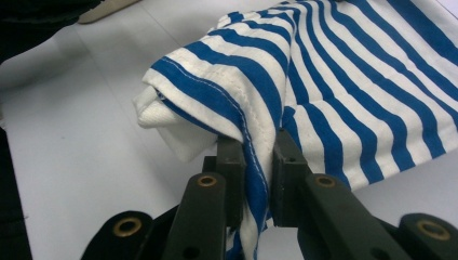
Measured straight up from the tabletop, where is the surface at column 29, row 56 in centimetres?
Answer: It's 0 cm up.
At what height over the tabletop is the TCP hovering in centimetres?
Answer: I'd estimate 8 cm.
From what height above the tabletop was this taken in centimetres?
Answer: It's 18 cm up.
